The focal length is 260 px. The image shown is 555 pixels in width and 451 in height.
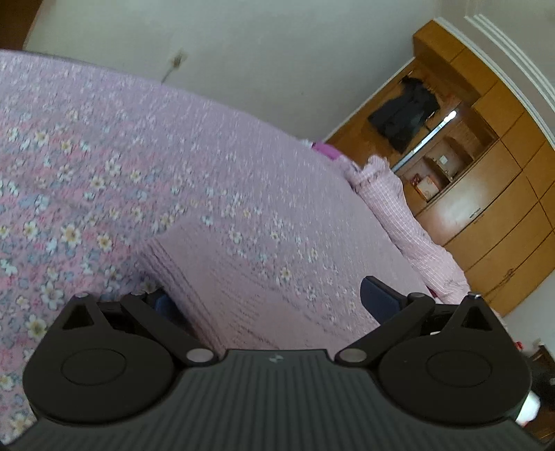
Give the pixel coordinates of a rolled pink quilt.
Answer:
[406, 221]

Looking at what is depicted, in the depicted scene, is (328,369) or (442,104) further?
(442,104)

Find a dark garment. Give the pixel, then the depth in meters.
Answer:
(404,114), 2.587 meters

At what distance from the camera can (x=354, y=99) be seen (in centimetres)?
288.7

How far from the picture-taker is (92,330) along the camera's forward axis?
0.058 meters

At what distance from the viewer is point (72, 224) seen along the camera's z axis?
0.116 m

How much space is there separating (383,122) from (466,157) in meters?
1.121

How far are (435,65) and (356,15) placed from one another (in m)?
1.534

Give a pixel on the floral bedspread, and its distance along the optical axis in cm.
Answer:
(86,173), 14.4 cm

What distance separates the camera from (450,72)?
7.305 feet

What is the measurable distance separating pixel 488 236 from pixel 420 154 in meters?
1.285

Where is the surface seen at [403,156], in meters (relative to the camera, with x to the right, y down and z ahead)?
(1.507, -0.749, 2.817)

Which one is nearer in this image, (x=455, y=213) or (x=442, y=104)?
(x=455, y=213)

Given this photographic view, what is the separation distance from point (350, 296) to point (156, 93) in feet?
1.219

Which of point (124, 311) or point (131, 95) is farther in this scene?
point (131, 95)

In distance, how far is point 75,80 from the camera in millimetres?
185

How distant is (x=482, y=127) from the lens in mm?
2169

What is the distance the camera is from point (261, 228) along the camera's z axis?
0.266m

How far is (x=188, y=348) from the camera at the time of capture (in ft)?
0.206

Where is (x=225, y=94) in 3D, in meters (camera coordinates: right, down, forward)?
(-0.380, -0.908, 1.733)
